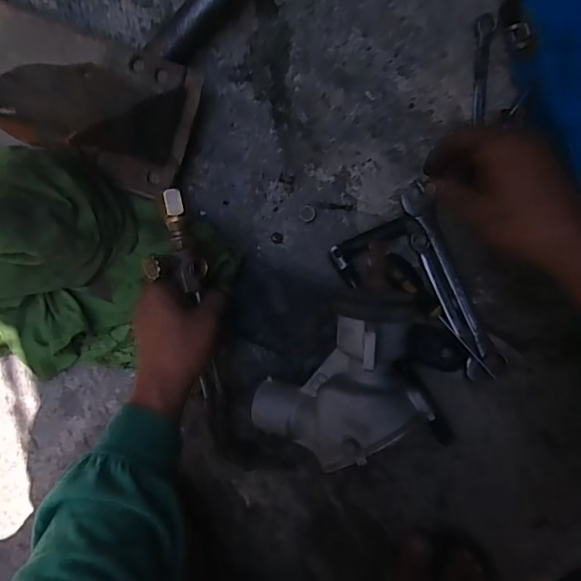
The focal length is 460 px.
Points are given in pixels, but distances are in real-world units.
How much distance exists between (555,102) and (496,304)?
188 mm

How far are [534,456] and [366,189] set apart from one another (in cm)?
32.7

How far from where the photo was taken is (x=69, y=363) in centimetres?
50.8

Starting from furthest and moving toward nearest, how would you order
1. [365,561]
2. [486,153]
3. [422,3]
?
1. [365,561]
2. [422,3]
3. [486,153]

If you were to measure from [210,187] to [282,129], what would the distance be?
0.322ft

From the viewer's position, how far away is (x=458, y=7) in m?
0.438

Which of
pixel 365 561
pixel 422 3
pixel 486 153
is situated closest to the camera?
pixel 486 153

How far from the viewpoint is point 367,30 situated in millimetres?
442

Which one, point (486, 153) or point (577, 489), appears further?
point (577, 489)

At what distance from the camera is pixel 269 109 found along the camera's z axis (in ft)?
1.596

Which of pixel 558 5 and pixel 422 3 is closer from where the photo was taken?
pixel 558 5

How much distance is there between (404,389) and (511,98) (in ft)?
0.993

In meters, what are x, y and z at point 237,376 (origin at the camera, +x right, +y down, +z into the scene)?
(-0.057, 0.093, 0.495)

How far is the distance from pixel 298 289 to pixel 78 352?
0.836 ft

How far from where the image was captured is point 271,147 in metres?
0.485

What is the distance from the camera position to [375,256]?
464mm

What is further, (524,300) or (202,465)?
(202,465)

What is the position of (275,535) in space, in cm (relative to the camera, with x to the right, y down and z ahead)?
(-1.7, 26.8, 50.0)

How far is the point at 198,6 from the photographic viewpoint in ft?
1.454

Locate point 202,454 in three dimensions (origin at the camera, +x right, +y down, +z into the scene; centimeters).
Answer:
(-9.6, 17.9, 50.2)

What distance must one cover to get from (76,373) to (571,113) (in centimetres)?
55.0

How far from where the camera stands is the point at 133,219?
46.7cm

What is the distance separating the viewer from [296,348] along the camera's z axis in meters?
0.470
